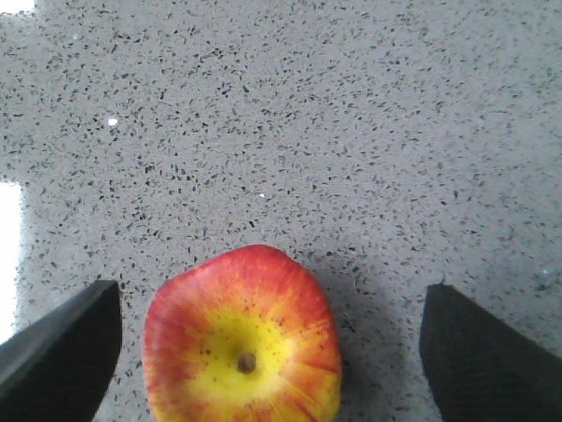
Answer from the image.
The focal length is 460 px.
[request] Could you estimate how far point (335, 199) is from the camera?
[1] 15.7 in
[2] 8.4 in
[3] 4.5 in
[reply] [2] 8.4 in
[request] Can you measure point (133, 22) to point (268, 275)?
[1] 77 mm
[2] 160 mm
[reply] [2] 160 mm
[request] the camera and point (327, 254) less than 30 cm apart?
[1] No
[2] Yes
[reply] [2] Yes
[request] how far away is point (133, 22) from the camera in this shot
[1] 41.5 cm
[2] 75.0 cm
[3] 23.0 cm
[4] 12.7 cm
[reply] [3] 23.0 cm
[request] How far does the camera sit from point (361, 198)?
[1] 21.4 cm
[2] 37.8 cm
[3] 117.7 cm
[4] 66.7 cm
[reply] [1] 21.4 cm
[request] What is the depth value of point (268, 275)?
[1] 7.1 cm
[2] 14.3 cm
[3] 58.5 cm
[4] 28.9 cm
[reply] [2] 14.3 cm
